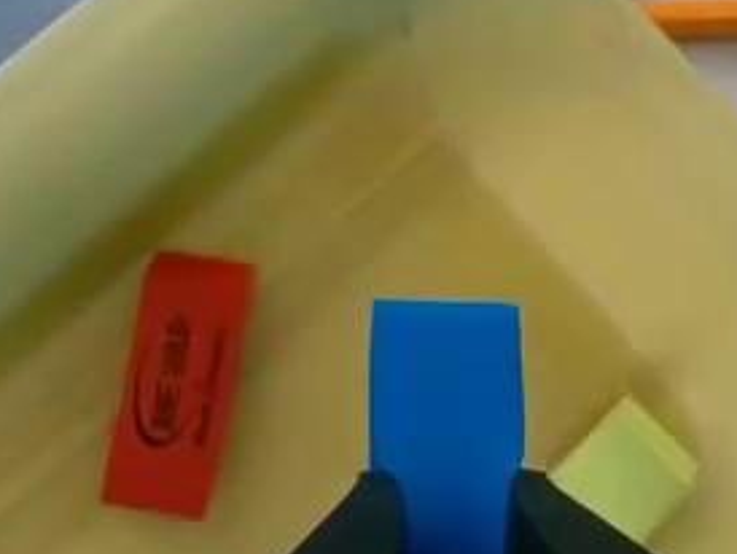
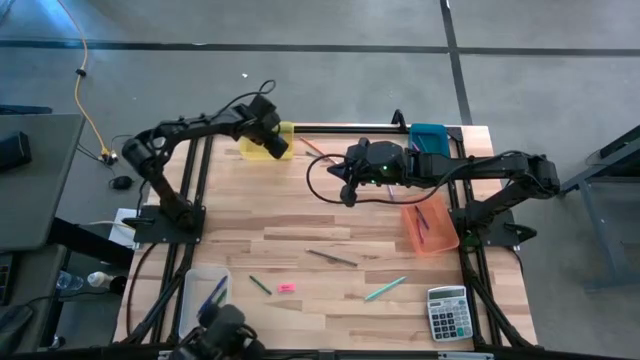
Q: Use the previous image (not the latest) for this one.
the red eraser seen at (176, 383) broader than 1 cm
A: yes
